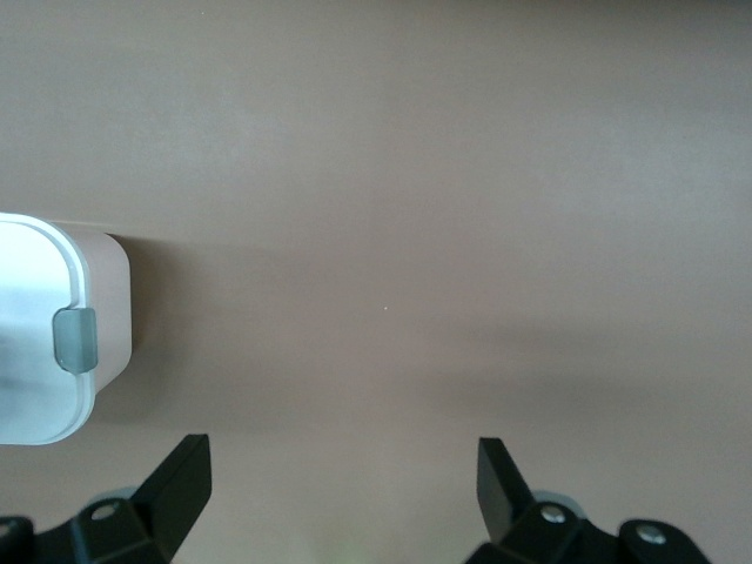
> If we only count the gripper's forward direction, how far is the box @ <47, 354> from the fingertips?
Approx. 0.276 m.
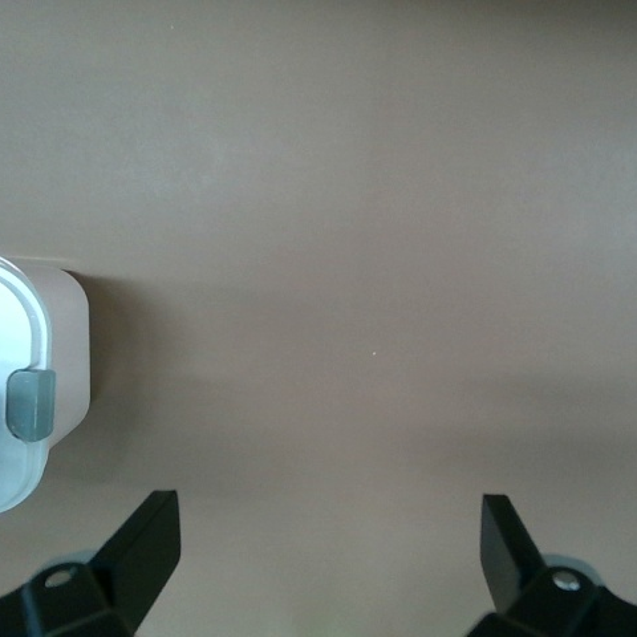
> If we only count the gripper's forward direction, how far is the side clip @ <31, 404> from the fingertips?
Approx. 0.283 m.
